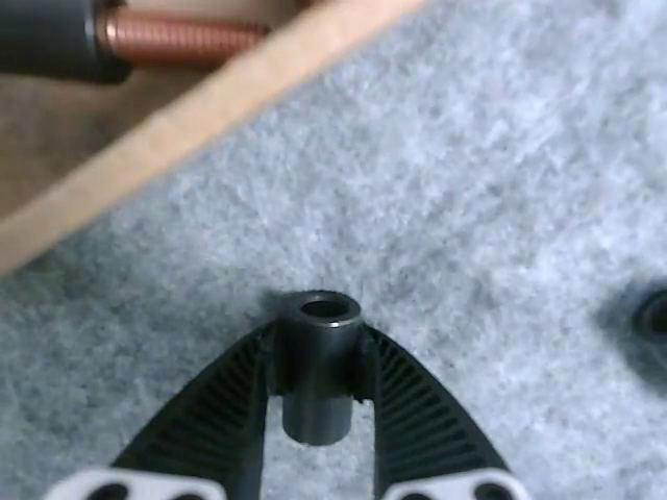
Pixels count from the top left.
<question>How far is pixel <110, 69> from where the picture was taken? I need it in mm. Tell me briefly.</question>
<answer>Along the camera's viewing axis, pixel <110, 69> is 87 millimeters out.</answer>
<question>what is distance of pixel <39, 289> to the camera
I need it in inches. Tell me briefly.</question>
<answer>The estimated depth of pixel <39, 289> from the camera is 4.7 inches.</answer>
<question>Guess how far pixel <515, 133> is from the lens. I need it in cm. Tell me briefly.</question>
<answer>Pixel <515, 133> sits 10.1 centimeters from the camera.</answer>
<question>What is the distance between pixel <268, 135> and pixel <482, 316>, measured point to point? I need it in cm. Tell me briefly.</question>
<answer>A string stretched from pixel <268, 135> to pixel <482, 316> would measure 6.8 centimeters.</answer>
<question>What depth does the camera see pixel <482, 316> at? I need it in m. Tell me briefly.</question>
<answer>Pixel <482, 316> appears at a camera distance of 0.118 meters.</answer>
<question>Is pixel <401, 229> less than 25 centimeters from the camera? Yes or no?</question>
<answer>Yes</answer>
